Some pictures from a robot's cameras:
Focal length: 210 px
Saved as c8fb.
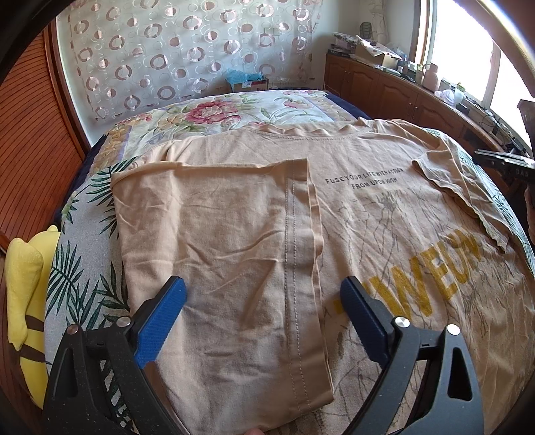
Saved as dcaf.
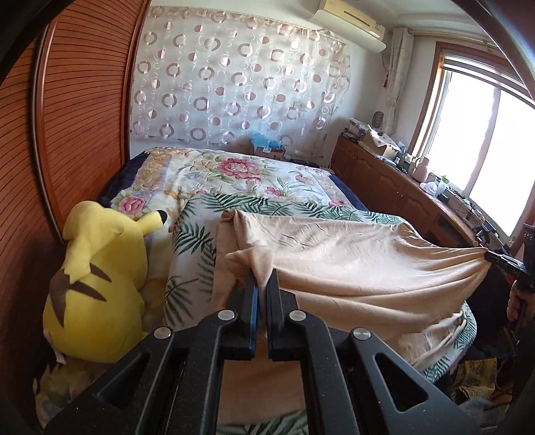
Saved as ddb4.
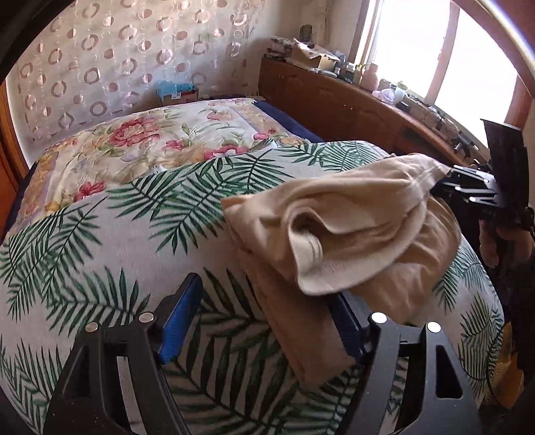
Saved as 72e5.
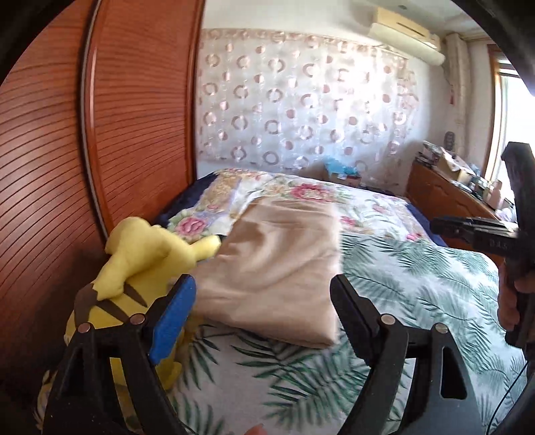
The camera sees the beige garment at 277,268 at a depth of 20.8 centimeters.
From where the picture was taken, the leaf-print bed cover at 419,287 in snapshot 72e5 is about 25.8 centimeters away.
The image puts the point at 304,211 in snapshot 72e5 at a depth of 28.7 centimeters.
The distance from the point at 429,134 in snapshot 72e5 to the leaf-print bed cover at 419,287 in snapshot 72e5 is 221.6 centimeters.
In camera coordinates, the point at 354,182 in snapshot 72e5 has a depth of 170.0 centimeters.
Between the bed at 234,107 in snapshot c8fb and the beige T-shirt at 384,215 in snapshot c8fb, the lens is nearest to the beige T-shirt.
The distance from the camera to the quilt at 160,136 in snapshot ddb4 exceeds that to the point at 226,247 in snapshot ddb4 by 55.9 centimeters.
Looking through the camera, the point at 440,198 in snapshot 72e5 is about 130.1 centimeters away.
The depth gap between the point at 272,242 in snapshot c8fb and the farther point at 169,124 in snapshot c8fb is 65.8 centimeters.
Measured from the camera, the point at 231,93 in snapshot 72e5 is 162.7 centimeters away.
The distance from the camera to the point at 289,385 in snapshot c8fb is 8.3 centimeters.
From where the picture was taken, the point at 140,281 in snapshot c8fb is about 10.4 centimeters away.
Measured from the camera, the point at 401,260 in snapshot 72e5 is 31.4 centimeters away.
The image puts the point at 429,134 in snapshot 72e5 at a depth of 149.7 centimeters.
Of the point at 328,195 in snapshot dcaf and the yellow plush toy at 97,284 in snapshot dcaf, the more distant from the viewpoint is the point at 328,195 in snapshot dcaf.
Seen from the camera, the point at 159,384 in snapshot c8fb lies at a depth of 7.7 centimeters.
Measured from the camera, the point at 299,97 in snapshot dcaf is 174.3 centimeters away.
